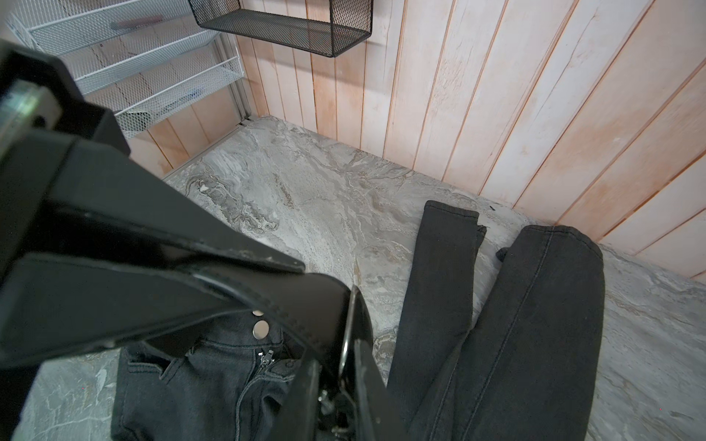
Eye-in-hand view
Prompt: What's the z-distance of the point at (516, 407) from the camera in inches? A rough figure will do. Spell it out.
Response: eleven inches

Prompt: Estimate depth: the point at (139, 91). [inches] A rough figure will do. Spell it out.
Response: twenty-one inches

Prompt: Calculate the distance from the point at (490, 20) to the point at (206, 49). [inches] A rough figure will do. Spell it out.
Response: twenty-five inches

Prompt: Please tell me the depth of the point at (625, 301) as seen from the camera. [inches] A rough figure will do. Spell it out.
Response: fifteen inches

